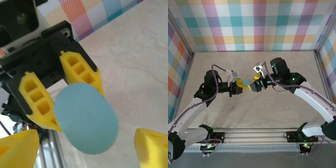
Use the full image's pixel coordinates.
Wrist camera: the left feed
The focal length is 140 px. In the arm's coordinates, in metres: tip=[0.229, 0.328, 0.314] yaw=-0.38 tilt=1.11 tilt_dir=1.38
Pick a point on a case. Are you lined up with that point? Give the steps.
Case: pixel (85, 119)
Going straight down, the gripper lands at: (86, 136)
Offset right in the picture ~ 0.000 m
Offset up in the picture ~ 0.012 m
Picture right, in the arm's axes = (cos(yaw), sin(yaw)) = (cos(-0.38), sin(-0.38)) = (0.929, -0.371)
Picture up, in the arm's axes = (-sin(yaw), cos(yaw)) = (0.371, 0.929)
Move = offset right * picture right + offset up * picture up = 0.000 * (0.929, -0.371) + 0.012 * (0.371, 0.929) = (0.004, 0.011) m
Target = tip + move = (0.229, 0.328) + (0.004, 0.011) = (0.233, 0.339) m
Distance to move = sqrt(0.004**2 + 0.011**2) = 0.012 m
Lined up (within 0.02 m)? 0.012 < 0.02, so yes
